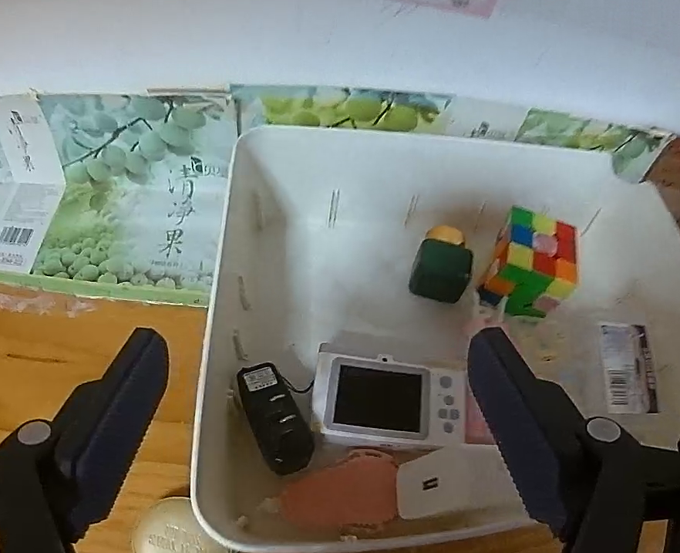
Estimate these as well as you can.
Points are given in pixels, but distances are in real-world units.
The direct distance between pixel <66, 146> and pixel <368, 278> works out to 0.261 m.
Measured point to point, pixel <522, 551> and pixel <173, 19> are 0.393 m apart.
Relative to the camera, pixel <66, 146> sits at a depth of 0.326 m.
